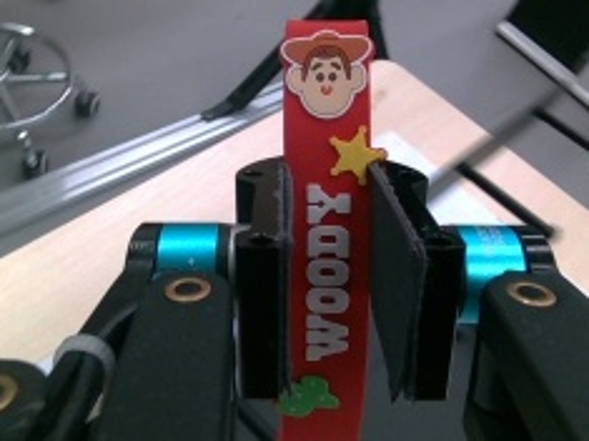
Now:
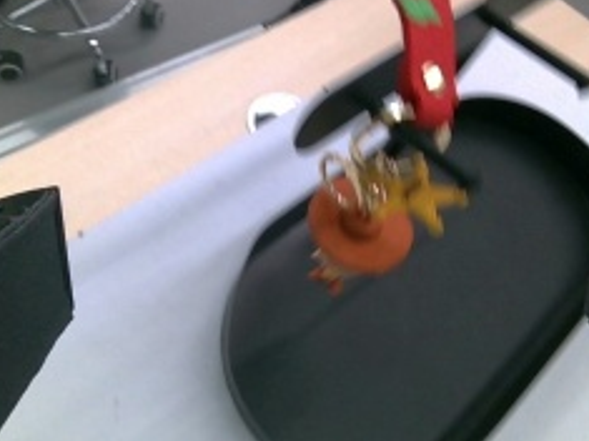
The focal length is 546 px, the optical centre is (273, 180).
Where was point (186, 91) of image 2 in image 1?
[89, 235]
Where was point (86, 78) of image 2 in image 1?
[15, 171]
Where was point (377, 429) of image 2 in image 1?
out of view
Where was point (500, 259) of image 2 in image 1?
[413, 421]
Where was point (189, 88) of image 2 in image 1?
[92, 232]
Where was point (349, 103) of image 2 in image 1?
moved
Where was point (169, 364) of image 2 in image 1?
out of view
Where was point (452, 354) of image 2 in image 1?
out of view
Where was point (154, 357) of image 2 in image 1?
out of view
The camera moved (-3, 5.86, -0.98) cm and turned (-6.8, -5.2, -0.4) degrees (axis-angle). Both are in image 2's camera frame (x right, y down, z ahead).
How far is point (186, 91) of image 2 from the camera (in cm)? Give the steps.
Same point in image 1: (89, 235)
Lens distortion: small
Corrected for the turn = (89, 235) rotated by (6.8, 5.2, 0.4) degrees = (143, 168)
Parallax in y = 168 − 91 = 77 px
Pixels from centre = 168 − 180 = -12 px
Depth = (focal length × move down − pixels from centre × move ahead) / parallax = (546 × 5.86 − (-12) × (-0.98)) / 77 = (3199.56 − 11.76) / 77 = 3187.8 / 77 = 41.4 cm
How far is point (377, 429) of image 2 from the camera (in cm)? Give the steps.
Same point in image 1: out of view, so can't triangulate
Estimated depth ≈ 28.2 cm
